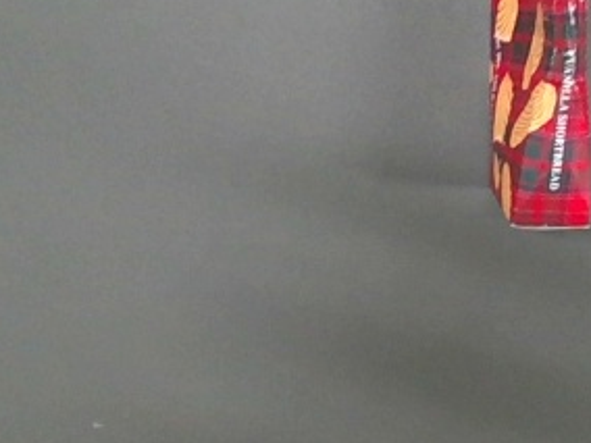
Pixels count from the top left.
what depth is the spot at pixel (x=244, y=154) at
A) 0.54 m
B) 0.87 m
A
Distance of the spot at pixel (x=589, y=258) from the lens?
A) 0.52 m
B) 0.32 m
C) 0.83 m
A
Work out how far the spot at pixel (x=254, y=117) is from the camera's viewpoint.
A) 2.15 m
B) 1.07 m
C) 4.35 m
D) 0.53 m
D
what depth is the spot at pixel (x=323, y=57) at
A) 0.11 m
B) 0.23 m
C) 0.51 m
C
depth from camera for the spot at pixel (x=492, y=356)
A) 0.55 m
B) 1.03 m
C) 1.95 m
D) 3.68 m
A
Depth to the spot at pixel (x=521, y=273), please.
A) 0.16 m
B) 0.53 m
C) 0.09 m
D) 0.29 m
B
